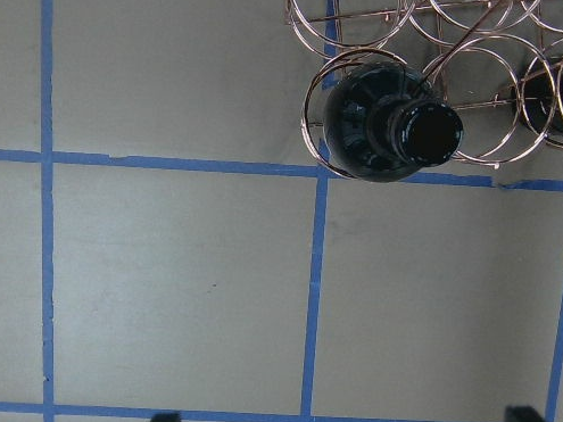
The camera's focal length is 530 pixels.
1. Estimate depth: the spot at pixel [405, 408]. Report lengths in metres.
0.500
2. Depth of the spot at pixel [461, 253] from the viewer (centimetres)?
47.8
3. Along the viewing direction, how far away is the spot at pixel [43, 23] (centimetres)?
46.0
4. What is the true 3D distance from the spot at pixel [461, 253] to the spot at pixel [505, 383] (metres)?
0.139
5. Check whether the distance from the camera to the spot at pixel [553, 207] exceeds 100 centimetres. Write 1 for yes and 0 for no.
0
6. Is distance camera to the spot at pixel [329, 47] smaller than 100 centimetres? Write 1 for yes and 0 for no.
1
